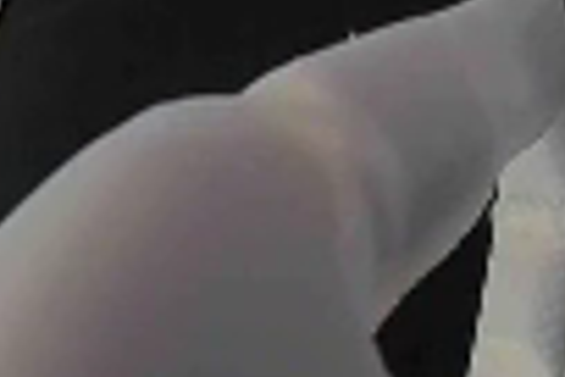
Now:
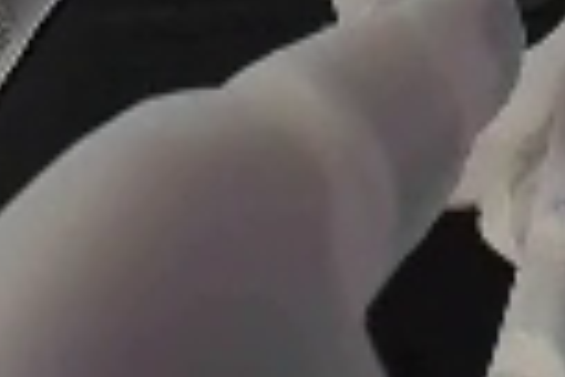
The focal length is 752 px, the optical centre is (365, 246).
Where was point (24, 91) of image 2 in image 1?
[0, 56]
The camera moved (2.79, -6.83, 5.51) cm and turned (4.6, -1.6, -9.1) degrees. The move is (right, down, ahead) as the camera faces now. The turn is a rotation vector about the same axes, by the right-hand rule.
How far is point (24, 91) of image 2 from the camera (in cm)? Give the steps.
Same point in image 1: (0, 56)
Lens distortion: too large to triangulate
Depth by eye ≈ 124.6 cm
